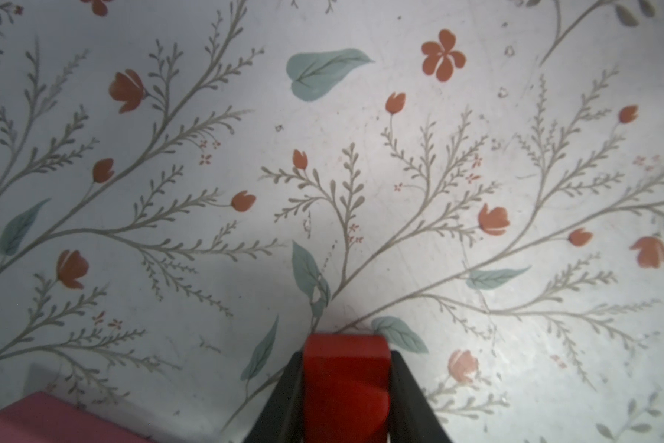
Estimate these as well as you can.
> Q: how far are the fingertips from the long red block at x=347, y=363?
1.5 centimetres
